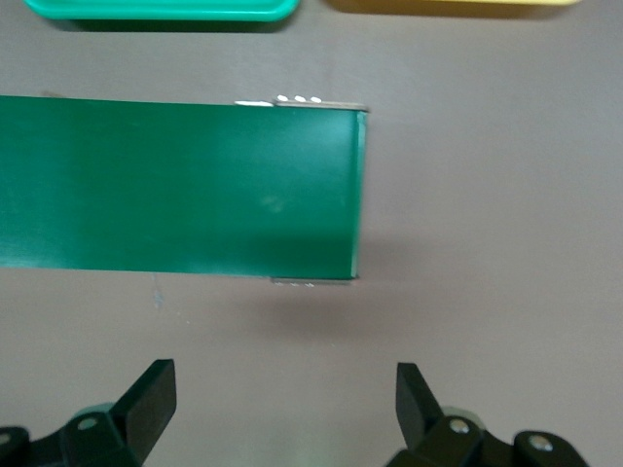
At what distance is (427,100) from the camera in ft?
1.247

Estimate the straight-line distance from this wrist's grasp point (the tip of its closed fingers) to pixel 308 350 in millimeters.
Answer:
283

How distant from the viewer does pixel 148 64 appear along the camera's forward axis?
37.0 centimetres

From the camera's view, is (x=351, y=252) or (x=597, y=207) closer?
(x=351, y=252)

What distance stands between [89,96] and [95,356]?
11.38 inches

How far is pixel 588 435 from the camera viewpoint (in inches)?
18.24

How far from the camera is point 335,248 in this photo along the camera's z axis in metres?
0.340

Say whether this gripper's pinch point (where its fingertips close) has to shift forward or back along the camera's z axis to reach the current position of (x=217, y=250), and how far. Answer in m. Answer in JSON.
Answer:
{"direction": "forward", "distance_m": 0.171}

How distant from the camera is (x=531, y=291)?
424mm

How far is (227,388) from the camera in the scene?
44.6cm

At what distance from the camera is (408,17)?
0.364 meters

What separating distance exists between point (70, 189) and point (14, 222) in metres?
0.060

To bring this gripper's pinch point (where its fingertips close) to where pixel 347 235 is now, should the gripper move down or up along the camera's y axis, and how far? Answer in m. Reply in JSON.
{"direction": "up", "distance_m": 0.059}

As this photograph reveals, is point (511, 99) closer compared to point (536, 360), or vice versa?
point (511, 99)

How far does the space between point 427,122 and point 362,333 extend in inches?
9.50

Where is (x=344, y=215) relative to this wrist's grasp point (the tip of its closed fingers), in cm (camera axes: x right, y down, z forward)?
(3.8, -7.7, 17.2)

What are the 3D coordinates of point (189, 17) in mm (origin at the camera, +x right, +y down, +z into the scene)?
(-114, -198, 340)

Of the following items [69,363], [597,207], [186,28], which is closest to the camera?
[186,28]

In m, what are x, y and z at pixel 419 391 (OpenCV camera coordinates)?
(0.035, 0.051, 0.123)

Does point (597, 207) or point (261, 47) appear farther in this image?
point (597, 207)

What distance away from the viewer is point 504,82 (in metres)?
0.377

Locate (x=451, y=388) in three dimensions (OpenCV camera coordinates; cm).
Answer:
(16.4, 18.4, 44.9)

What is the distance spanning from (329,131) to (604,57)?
295 mm

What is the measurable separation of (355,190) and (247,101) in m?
0.148

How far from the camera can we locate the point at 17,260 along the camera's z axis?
0.334m

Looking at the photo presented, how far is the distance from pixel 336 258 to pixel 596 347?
0.346 m

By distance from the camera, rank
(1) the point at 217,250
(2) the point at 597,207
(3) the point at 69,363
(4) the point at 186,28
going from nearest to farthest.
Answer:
1. (1) the point at 217,250
2. (4) the point at 186,28
3. (2) the point at 597,207
4. (3) the point at 69,363
